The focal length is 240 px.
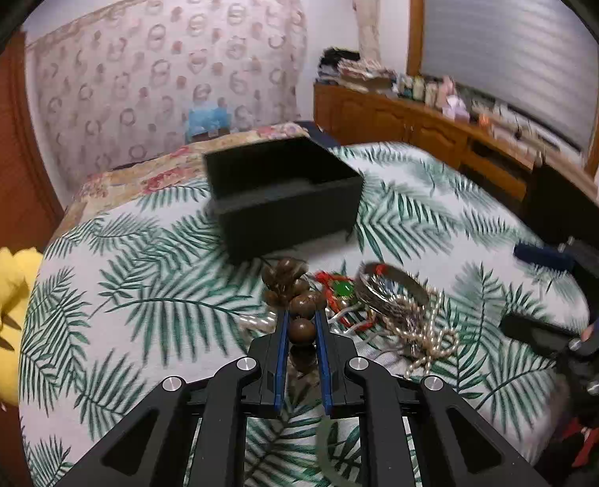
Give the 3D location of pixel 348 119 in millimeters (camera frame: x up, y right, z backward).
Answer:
(979, 378, -1712)

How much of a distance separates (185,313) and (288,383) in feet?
0.310

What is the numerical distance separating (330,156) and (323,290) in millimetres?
147

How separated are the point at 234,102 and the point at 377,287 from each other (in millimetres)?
2075

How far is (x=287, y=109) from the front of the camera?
6.337ft

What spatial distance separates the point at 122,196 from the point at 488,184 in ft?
5.884

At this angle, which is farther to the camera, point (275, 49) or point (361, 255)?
point (275, 49)

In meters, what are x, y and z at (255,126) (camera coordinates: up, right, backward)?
(1.022, -0.381, -1.929)

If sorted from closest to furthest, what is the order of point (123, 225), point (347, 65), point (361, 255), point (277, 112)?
point (361, 255)
point (123, 225)
point (347, 65)
point (277, 112)

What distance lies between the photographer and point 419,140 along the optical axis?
3.952ft

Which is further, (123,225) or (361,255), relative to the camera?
(123,225)

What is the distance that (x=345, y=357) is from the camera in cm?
8.1

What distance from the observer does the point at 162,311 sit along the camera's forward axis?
6.61 inches

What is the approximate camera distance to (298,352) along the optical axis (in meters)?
0.108

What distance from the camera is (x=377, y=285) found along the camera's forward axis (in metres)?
0.162

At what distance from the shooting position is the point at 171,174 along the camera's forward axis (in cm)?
99.7

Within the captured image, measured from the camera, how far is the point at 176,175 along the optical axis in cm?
98.0

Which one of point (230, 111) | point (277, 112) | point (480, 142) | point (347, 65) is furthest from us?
point (277, 112)

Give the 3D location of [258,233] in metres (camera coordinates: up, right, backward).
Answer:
(0.008, -0.032, -0.192)

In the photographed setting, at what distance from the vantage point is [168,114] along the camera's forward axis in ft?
5.058

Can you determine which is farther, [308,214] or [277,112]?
[277,112]

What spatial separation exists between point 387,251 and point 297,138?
6.77 inches

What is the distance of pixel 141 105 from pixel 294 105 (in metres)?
1.313
